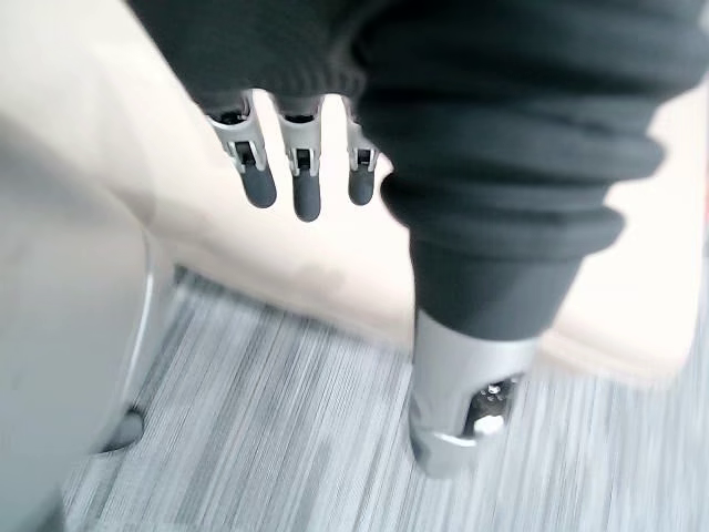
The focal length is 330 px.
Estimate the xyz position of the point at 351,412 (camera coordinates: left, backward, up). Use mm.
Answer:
(21, -667, -277)

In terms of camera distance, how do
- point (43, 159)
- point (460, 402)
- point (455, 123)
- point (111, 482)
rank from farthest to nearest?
point (111, 482) > point (43, 159) > point (460, 402) > point (455, 123)

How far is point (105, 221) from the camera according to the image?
0.183 meters

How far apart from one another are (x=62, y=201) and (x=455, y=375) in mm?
197

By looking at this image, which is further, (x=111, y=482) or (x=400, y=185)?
(x=111, y=482)

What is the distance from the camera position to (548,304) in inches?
2.74

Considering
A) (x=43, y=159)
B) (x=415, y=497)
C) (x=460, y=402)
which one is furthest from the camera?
(x=415, y=497)

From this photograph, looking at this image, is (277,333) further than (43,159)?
Yes

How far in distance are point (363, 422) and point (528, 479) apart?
54.7 cm

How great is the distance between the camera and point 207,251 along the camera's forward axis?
275 millimetres

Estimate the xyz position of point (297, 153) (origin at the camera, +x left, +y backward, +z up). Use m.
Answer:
(0.026, -0.135, 0.048)

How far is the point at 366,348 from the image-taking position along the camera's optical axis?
693 millimetres

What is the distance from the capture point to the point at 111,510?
0.484 metres

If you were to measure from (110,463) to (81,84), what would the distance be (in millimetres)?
514

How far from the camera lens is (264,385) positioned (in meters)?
0.593

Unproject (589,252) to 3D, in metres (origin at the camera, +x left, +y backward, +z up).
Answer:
(-0.037, -0.055, 0.003)

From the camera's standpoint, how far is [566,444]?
0.981 meters

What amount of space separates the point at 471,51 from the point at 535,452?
3.644ft

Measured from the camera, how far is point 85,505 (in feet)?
1.547

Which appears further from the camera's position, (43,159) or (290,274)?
(290,274)

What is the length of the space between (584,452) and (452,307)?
1275 mm

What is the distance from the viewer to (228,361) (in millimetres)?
569

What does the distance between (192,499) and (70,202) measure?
0.547 m
